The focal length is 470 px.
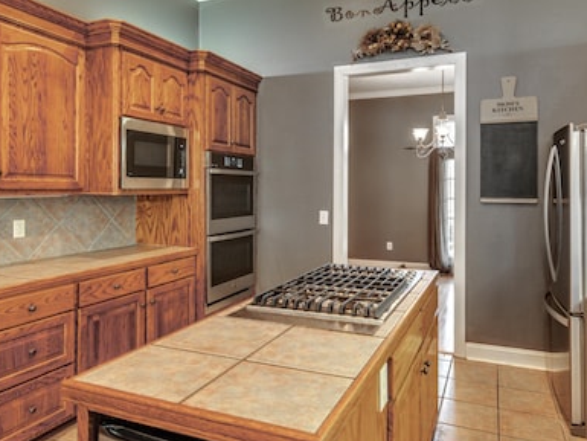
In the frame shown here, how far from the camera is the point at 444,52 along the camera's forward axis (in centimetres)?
365

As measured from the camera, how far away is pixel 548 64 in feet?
11.0

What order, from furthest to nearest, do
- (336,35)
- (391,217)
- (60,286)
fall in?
(391,217)
(336,35)
(60,286)

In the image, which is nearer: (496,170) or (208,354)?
(208,354)

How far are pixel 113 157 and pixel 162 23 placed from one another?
1.74 metres

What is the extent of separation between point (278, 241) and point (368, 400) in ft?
10.1

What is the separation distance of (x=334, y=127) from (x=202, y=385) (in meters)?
3.20

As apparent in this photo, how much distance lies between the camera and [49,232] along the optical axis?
118 inches

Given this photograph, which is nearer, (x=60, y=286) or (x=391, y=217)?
(x=60, y=286)

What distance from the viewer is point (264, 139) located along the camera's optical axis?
4258 mm

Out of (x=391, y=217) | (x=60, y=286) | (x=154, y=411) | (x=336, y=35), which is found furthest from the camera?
(x=391, y=217)

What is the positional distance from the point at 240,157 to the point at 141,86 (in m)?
1.11

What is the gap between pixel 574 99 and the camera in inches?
130

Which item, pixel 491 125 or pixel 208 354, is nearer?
pixel 208 354

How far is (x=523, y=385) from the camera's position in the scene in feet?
10.5

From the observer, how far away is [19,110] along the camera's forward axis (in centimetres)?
249

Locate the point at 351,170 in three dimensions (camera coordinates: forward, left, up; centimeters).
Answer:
(790, -98, 85)

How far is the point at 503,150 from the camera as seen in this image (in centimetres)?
349

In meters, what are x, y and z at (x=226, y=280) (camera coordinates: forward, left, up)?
(3.82, 0.54, -0.48)

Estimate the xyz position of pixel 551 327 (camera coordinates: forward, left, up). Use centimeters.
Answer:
(306, -167, -69)

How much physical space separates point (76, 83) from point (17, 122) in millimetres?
498

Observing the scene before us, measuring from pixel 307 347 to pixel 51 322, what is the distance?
1.65 m

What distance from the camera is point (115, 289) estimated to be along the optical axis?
280cm
